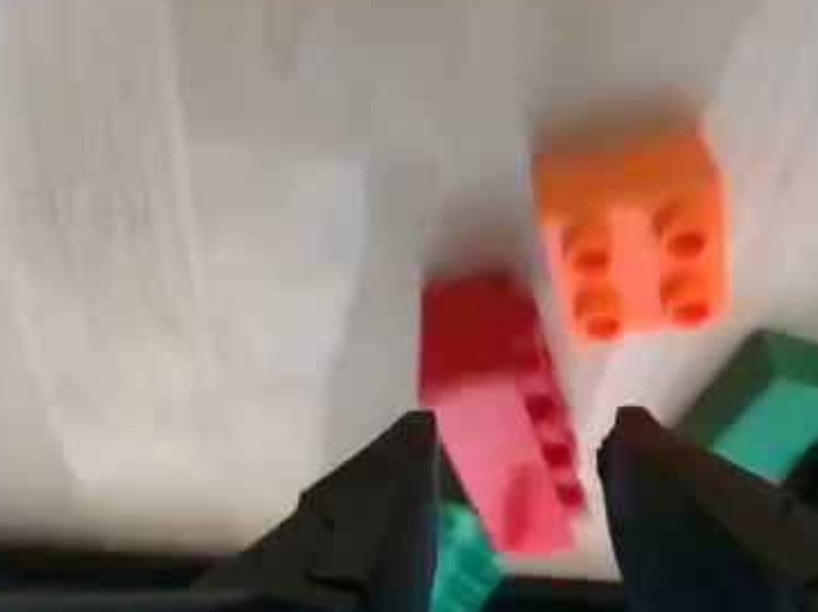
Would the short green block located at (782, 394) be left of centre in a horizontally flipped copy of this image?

yes

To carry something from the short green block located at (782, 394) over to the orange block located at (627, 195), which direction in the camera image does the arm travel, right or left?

left

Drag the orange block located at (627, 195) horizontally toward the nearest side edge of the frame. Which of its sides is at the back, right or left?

left

